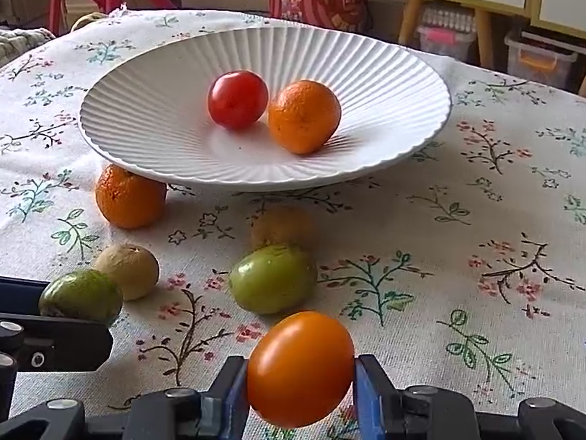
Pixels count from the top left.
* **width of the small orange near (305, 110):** 3.7 cm
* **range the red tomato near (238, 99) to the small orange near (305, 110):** 5.3 cm
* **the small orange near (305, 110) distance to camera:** 27.9 cm
